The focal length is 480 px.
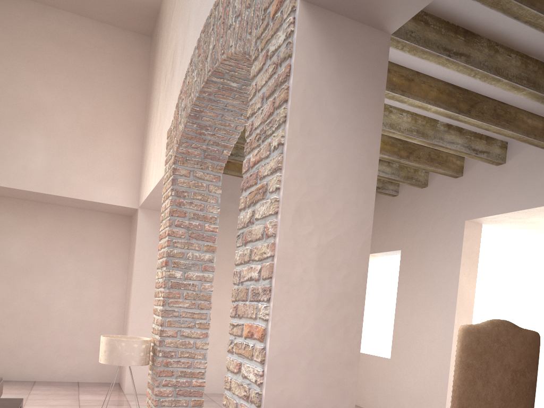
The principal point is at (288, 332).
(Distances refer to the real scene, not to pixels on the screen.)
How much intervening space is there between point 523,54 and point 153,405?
3.52 m

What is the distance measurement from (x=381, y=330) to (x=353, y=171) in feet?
27.7

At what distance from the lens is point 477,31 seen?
2.83 meters

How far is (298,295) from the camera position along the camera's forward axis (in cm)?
175

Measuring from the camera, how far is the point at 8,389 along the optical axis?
5.48m

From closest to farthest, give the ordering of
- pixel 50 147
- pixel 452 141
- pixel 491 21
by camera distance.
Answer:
pixel 491 21
pixel 452 141
pixel 50 147

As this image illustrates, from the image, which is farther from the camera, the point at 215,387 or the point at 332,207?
the point at 215,387

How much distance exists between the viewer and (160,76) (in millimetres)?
4770

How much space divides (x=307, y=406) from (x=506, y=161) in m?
3.76

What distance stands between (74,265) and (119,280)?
0.58 meters

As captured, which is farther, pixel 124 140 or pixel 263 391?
pixel 124 140

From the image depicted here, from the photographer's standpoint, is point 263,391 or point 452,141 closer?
point 263,391

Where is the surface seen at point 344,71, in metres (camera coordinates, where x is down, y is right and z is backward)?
(-0.95, 0.20, -1.76)

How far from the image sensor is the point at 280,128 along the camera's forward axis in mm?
1732

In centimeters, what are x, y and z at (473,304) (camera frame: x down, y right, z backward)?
(-29, 192, -499)

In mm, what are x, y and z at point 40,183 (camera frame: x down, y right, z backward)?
(-1667, -2765, -5365)

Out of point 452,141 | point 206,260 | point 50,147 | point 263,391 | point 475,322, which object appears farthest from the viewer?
point 475,322

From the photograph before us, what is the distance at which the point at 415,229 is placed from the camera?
5.57m

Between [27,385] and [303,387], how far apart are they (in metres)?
5.14

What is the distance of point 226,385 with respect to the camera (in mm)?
2099

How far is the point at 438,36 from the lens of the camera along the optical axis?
274cm

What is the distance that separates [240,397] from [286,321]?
15.6 inches

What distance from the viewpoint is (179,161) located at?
3.70m
